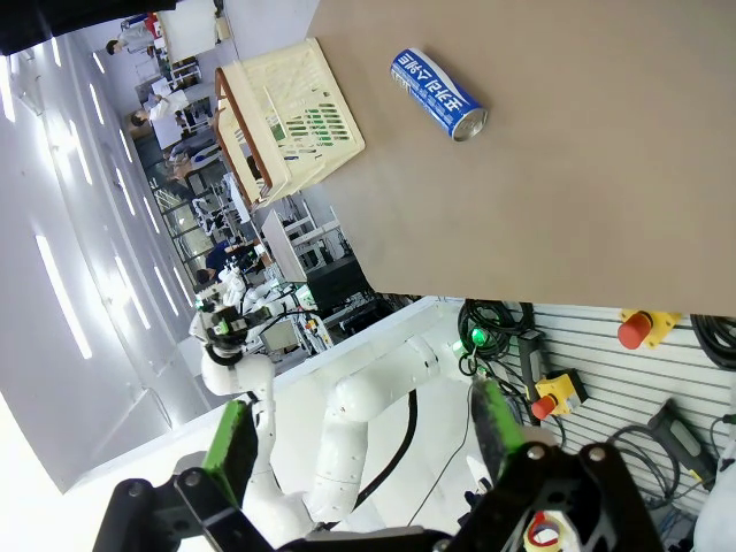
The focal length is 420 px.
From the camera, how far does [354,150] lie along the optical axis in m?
0.738

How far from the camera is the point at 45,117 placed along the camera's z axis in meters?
3.451

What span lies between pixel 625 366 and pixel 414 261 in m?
0.431

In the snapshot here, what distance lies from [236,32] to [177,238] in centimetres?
309.4

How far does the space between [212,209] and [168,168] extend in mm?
969

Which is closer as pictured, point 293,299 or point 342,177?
point 342,177

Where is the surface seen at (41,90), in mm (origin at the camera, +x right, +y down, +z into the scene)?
(-3899, -2309, 3410)

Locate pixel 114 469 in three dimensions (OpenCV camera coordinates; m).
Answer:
(-1.275, 0.907, 1.648)

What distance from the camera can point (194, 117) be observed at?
545.7 centimetres

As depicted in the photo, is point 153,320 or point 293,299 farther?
point 153,320

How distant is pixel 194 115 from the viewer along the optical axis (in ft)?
17.891

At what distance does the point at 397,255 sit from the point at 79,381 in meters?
2.889

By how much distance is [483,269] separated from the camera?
60.4 cm

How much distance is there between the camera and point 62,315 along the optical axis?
8.894 feet

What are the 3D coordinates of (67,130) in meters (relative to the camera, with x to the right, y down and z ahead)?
(-3.817, -1.944, 3.976)

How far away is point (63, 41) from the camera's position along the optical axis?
4.372m

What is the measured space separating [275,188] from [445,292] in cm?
35.1

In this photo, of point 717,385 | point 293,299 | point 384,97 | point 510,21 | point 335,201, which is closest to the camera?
point 510,21

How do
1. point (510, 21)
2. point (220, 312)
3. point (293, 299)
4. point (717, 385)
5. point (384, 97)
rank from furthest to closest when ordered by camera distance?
point (293, 299) > point (220, 312) > point (384, 97) > point (717, 385) > point (510, 21)

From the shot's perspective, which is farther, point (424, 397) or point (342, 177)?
point (424, 397)

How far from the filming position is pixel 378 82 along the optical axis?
0.605 metres

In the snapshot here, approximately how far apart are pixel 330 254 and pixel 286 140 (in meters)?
2.878

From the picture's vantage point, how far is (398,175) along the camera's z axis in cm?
70.0
